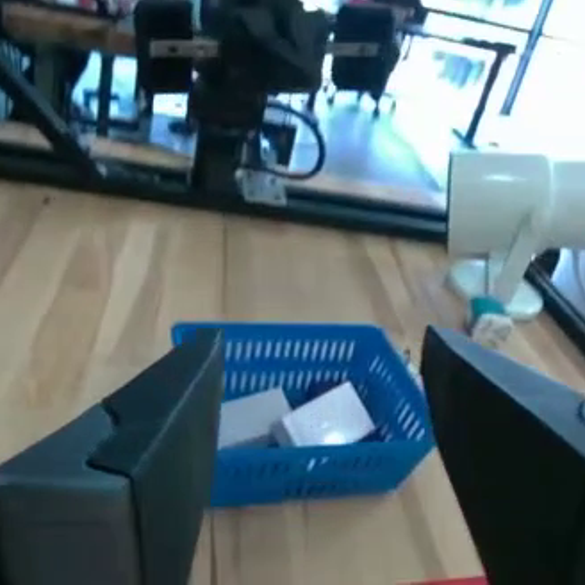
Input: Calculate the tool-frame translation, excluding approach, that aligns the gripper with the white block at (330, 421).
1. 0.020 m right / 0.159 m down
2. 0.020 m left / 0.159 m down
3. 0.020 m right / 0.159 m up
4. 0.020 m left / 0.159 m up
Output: 1. 0.020 m right / 0.159 m down
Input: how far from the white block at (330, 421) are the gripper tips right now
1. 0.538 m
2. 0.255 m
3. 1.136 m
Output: 2. 0.255 m
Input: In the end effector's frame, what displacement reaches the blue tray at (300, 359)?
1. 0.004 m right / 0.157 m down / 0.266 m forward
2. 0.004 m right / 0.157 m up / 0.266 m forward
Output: 1. 0.004 m right / 0.157 m down / 0.266 m forward
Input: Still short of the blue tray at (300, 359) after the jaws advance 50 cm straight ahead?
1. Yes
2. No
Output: 2. No
